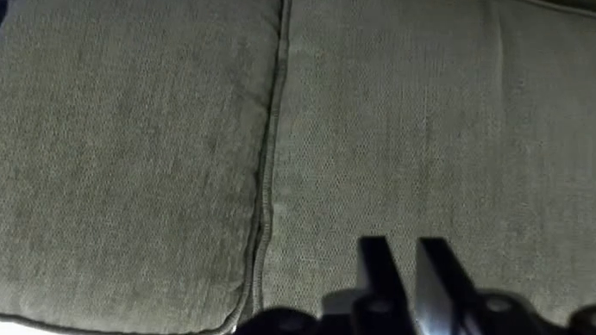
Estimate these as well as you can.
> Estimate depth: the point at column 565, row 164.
That's 76.5 cm.
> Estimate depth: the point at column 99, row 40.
That's 65.9 cm.
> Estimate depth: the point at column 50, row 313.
That's 59.6 cm.
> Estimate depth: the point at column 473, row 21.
That's 81.9 cm.
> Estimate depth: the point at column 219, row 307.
That's 63.1 cm.
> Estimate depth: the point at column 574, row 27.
That's 87.2 cm.
